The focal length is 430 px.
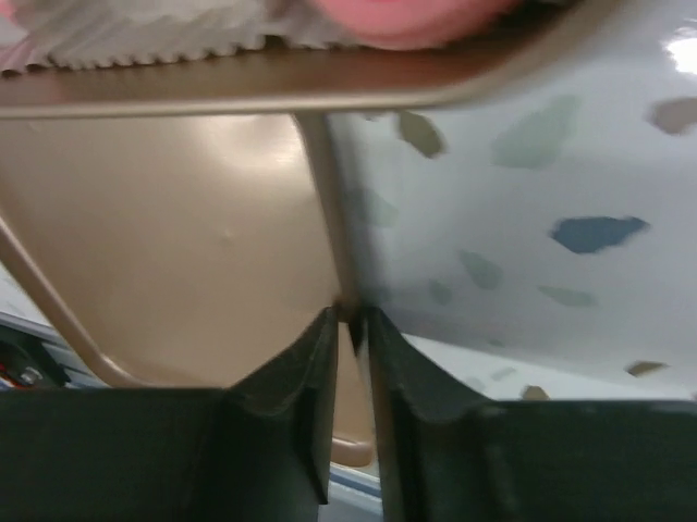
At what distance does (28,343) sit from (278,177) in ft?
0.91

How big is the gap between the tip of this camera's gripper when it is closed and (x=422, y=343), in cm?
2.6

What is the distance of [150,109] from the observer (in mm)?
80

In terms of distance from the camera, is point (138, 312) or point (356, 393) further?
point (138, 312)

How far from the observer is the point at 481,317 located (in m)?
0.13

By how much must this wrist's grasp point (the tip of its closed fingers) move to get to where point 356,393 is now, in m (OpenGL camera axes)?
(0.001, -0.035, -0.032)

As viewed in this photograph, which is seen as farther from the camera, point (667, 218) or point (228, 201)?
point (228, 201)

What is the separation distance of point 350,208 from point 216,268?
2.71 inches

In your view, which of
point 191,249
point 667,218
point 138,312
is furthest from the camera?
point 138,312

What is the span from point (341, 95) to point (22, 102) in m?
0.07

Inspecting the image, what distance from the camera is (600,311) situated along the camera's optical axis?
0.378 ft

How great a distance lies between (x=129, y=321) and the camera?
0.714ft

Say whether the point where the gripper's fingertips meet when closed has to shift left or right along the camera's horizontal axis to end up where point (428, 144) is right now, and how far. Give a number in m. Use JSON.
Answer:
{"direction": "right", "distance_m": 0.019}

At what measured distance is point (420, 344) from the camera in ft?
0.49

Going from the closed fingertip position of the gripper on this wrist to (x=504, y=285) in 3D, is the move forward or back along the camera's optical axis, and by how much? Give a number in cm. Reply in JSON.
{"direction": "back", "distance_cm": 2.8}

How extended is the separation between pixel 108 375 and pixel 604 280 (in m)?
0.27

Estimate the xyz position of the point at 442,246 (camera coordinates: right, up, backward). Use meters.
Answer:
(0.024, 0.006, -0.121)

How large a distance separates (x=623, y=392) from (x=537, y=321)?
37mm

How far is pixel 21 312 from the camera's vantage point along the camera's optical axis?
0.28m

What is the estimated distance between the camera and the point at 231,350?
19.9cm

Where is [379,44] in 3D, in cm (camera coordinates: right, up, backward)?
(0.3, 3.3, -6.2)

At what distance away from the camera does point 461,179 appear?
10.6cm

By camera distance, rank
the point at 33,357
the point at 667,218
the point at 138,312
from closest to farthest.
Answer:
the point at 667,218 < the point at 138,312 < the point at 33,357

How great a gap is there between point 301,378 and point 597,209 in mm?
77

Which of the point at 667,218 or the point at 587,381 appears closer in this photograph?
the point at 667,218

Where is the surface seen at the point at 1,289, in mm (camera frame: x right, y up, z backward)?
(-223, -14, -265)

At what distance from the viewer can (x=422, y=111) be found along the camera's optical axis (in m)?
0.10
